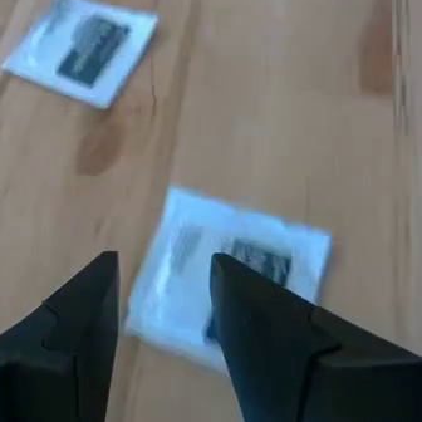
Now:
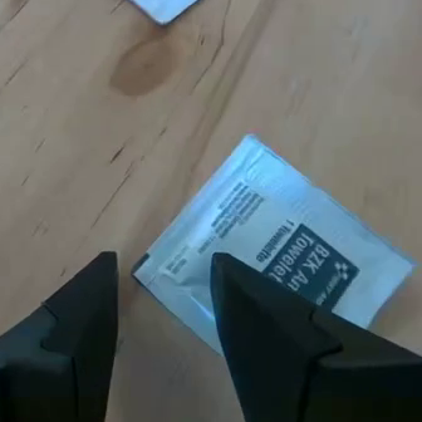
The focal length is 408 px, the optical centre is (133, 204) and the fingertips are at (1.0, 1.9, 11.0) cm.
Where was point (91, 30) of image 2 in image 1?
[52, 134]
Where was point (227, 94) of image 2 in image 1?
[171, 146]
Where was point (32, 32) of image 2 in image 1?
[9, 151]
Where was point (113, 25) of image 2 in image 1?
[68, 123]
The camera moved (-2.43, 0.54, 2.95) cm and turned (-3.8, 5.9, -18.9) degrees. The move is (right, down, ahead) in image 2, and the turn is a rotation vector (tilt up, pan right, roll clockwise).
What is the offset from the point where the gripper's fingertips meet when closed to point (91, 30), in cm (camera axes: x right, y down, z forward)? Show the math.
Match in image 1: (52, 134)
Lens distortion: small
Corrected for the turn = (52, 134) rotated by (3.8, -5.9, 18.9) degrees = (39, 74)
Parallax in x = 39 − 91 = -52 px
Pixels from centre = 39 − 133 = -94 px
Depth = (focal length × move right − pixels from centre × move ahead) ÷ parallax = (408 × (-2.43) − (-94) × 2.95) ÷ (-52) = (-991.44 − (-277.3)) ÷ (-52) = -714.14 ÷ (-52) = 13.7 cm
Right of the camera = (x − centre x) × depth ÷ focal length = (91 − 133) × 13.7 ÷ 408 = -1.4 cm
Down from the camera = (y − centre y) × depth ÷ focal length = (30 − 204) × 13.7 ÷ 408 = -5.8 cm
From the fingertips = (right, down, depth) − fingertips = (-1.4, -5.8, 13.7) − (1.0, 1.9, 11.0) = (-2.4, -7.7, 2.7) cm
Between the fingers? no
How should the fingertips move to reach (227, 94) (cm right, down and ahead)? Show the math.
Match in image 1: (171, 146)
Lens distortion: small
Corrected for the turn = (171, 146) rotated by (3.8, -5.9, 18.9) degrees = (151, 128)
Parallax in x = 151 − 227 = -76 px
Pixels from centre = 151 − 133 = 18 px
Depth = (focal length × move right − pixels from centre × move ahead) ÷ parallax = (408 × (-2.43) − 18 × 2.95) ÷ (-76) = (-991.44 − 53.1) ÷ (-76) = -1044.54 ÷ (-76) = 13.7 cm
Right of the camera = (x − centre x) × depth ÷ focal length = (227 − 133) × 13.7 ÷ 408 = 3.2 cm
Down from the camera = (y − centre y) × depth ÷ focal length = (94 − 204) × 13.7 ÷ 408 = -3.7 cm
From the fingertips = (right, down, depth) − fingertips = (3.2, -3.7, 13.7) − (1.0, 1.9, 11.0) = (2.2, -5.6, 2.7) cm
Between the fingers? no
